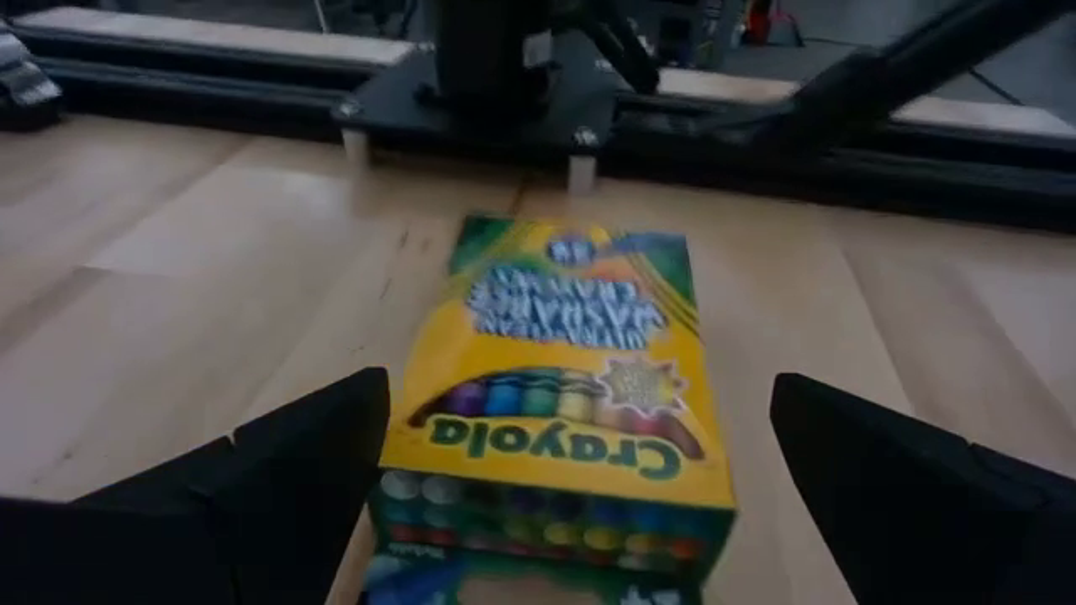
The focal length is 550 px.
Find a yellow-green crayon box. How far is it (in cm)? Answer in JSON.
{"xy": [555, 461], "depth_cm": 10.6}
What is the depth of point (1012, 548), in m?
0.06
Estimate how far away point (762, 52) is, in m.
3.01
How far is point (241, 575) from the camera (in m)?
0.06
